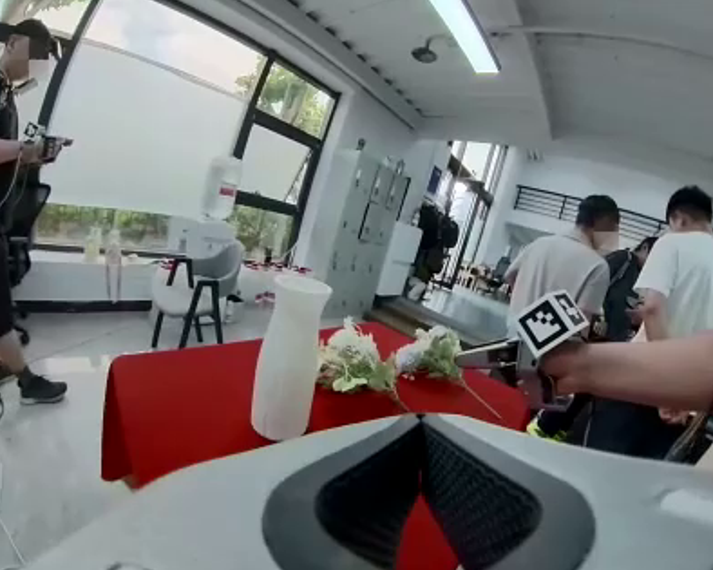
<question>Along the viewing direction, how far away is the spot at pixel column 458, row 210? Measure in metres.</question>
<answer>4.49 m</answer>
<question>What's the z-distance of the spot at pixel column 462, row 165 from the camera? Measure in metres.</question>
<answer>4.26 m</answer>
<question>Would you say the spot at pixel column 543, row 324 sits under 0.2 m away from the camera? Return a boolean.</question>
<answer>False</answer>
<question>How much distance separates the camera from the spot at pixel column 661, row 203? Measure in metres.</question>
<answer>3.00 m</answer>
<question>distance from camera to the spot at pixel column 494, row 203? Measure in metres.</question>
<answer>4.38 m</answer>
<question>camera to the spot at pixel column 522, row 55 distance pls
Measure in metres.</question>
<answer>1.58 m</answer>
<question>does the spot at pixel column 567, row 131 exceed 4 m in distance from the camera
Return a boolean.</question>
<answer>False</answer>
